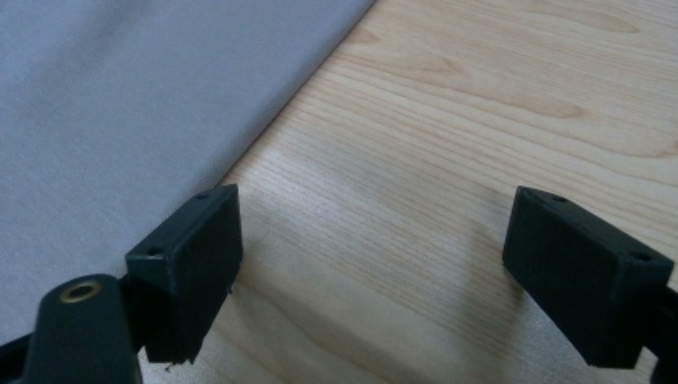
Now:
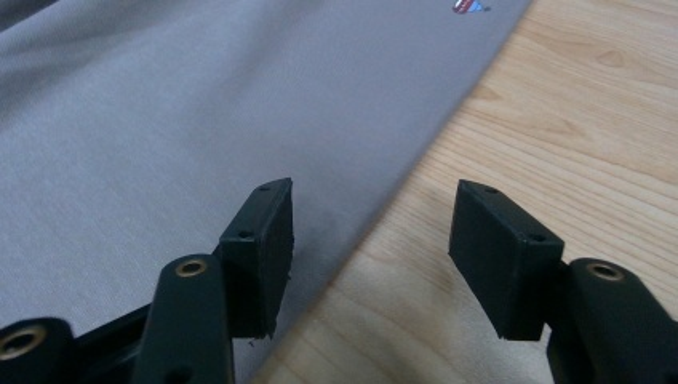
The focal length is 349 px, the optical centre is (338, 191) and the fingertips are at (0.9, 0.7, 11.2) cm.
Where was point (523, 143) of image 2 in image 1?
[397, 85]
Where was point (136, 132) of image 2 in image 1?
out of view
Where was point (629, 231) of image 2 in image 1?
[494, 166]
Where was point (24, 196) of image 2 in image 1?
out of view
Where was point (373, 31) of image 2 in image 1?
out of view
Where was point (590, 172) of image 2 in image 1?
[463, 108]
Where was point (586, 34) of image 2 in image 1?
out of view
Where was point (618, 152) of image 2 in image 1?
[495, 87]
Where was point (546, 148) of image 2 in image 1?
[420, 88]
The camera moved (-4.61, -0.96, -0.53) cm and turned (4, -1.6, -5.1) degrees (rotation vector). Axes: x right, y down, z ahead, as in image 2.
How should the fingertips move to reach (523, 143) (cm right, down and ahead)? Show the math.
Same point in image 1: (397, 85)
Lens distortion: small
Corrected for the turn = (397, 85) rotated by (-4, 1.6, 5.1) degrees = (414, 117)
Parallax in x = 414 - 523 = -109 px
Pixels from centre = 414 - 338 = 76 px
Depth = (focal length * move right - pixels from centre * move ahead) / parallax = (349 * (-4.61) - 76 * (-0.53)) / (-109) = (-1608.89 - (-40.28)) / (-109) = -1568.61 / (-109) = 14.4 cm
Right of the camera = (x - centre x) * depth / focal length = (523 - 338) * 14.4 / 349 = 7.6 cm
Down from the camera = (y - centre y) * depth / focal length = (143 - 191) * 14.4 / 349 = -2.0 cm
Offset = (right, down, depth) - fingertips = (7.6, -2.0, 14.4) - (0.9, 0.7, 11.2) = (6.7, -2.7, 3.2) cm
Would closing now pinch that exact spot? no
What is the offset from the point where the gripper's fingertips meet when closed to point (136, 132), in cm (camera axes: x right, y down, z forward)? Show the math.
Same point in image 1: out of view, so can't triangulate
Depth by eye: about 12.7 cm
Right of the camera = (x - centre x) * depth / focal length = (136 - 338) * 12.7 / 349 = -7.4 cm
Down from the camera = (y - centre y) * depth / focal length = (132 - 191) * 12.7 / 349 = -2.1 cm
Offset = (right, down, depth) - fingertips = (-7.4, -2.1, 12.7) - (0.9, 0.7, 11.2) = (-8.3, -2.8, 1.5) cm
Would closing now pinch that exact spot? no
